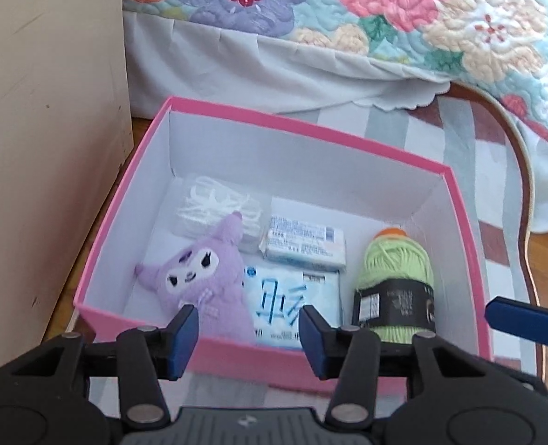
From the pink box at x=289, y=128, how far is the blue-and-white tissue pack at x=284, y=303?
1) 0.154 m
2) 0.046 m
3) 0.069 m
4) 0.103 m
1) 0.154 m
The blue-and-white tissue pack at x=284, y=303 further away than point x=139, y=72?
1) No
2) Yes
1) No
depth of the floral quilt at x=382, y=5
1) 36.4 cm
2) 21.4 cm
1) 36.4 cm
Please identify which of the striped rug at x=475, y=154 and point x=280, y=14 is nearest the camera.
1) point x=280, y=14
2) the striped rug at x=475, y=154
1) point x=280, y=14
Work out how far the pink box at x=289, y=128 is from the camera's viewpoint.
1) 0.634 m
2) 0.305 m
2) 0.305 m
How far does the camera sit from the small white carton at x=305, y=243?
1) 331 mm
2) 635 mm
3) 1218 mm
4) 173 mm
1) 331 mm
